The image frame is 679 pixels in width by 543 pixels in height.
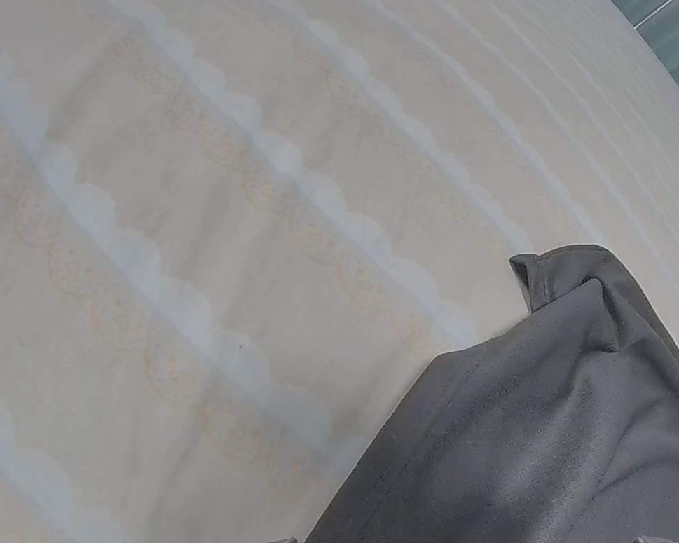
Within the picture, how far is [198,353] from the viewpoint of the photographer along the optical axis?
0.131m

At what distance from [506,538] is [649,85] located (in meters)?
0.819

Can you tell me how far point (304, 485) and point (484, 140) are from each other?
224 mm

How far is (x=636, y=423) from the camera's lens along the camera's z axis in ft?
0.540

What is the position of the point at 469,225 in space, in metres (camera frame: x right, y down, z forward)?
(0.069, -0.027, 0.194)

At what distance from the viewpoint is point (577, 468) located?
0.140 m

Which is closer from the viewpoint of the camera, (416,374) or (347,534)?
(347,534)

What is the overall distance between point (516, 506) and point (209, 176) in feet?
0.647

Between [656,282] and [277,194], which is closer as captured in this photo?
[277,194]

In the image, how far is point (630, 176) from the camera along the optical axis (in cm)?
29.9

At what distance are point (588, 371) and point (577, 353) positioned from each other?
0.58 inches

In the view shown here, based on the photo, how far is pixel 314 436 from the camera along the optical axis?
0.128 meters

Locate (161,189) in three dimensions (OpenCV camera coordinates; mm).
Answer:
(-73, -35, 154)

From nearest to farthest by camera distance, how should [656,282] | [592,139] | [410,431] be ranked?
[410,431], [656,282], [592,139]

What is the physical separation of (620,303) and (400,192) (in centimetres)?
15.6

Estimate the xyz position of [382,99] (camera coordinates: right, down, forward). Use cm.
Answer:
(2.0, -10.1, 21.3)

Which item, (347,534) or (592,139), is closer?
(347,534)

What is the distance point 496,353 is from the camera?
15.3 centimetres

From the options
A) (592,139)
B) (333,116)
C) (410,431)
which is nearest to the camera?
(410,431)

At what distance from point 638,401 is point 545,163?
0.187m

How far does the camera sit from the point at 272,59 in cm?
20.1

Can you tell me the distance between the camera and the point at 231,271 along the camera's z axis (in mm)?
148

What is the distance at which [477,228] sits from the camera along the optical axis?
0.194 meters
